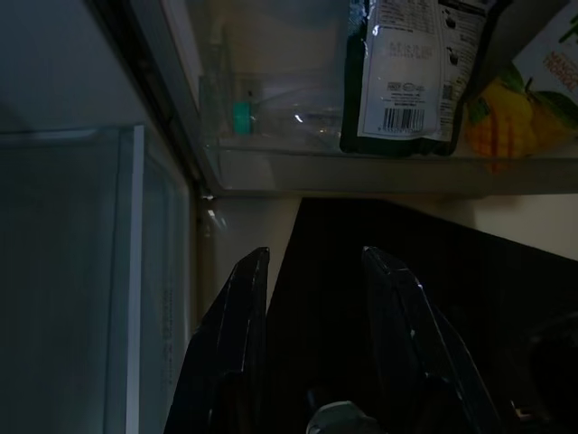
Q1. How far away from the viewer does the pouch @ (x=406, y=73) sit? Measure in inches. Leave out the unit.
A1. 10.7

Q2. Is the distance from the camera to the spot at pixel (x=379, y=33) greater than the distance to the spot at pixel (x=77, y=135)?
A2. no

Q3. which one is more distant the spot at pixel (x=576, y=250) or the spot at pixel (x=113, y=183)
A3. spot at pixel (x=576, y=250)

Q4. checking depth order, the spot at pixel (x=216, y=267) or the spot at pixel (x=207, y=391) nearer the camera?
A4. spot at pixel (x=207, y=391)

